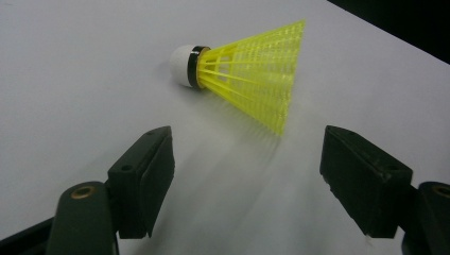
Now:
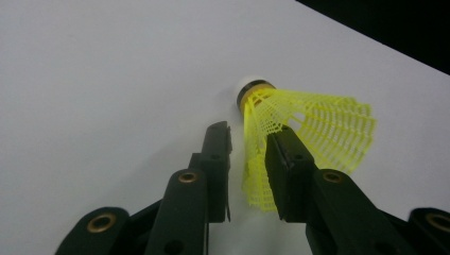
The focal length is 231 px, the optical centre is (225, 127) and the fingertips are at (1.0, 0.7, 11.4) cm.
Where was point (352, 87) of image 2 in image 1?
[310, 54]
